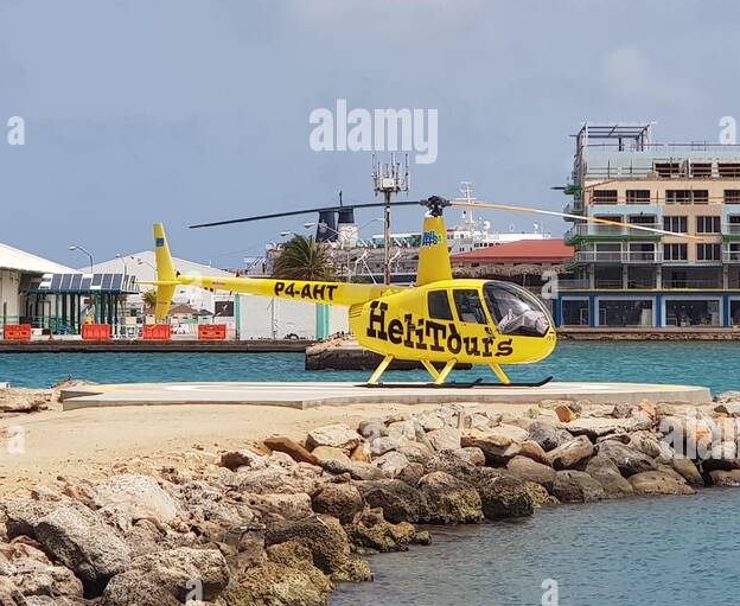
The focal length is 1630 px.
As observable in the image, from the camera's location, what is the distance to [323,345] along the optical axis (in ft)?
250

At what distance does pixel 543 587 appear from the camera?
1958cm

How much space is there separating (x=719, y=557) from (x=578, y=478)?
5.61 metres

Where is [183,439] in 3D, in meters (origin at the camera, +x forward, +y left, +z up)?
(26.24, 2.98, -2.17)

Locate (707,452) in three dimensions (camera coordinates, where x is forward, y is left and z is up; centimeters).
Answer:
(3019, -619, -273)

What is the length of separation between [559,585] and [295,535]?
129 inches

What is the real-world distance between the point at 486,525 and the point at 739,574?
4.60m

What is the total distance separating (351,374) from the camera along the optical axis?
219 ft

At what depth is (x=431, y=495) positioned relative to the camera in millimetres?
24588

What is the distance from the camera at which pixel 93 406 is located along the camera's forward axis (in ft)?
108

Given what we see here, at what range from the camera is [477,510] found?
24808mm

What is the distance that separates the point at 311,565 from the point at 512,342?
1570 centimetres

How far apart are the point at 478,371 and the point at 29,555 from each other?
53.6 meters

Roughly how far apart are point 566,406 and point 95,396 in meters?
9.62

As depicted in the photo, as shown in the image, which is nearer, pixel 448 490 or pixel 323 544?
pixel 323 544

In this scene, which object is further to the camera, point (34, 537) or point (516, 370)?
point (516, 370)

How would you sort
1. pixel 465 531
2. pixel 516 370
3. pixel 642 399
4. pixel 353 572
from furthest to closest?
pixel 516 370 > pixel 642 399 > pixel 465 531 > pixel 353 572

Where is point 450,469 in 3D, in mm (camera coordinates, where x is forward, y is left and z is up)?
(26106, -1269, -2623)

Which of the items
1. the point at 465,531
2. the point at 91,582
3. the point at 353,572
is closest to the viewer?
the point at 91,582

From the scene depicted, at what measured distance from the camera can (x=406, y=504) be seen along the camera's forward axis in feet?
79.0

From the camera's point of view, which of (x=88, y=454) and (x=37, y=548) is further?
(x=88, y=454)

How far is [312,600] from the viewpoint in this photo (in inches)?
726

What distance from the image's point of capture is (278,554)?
1943 cm
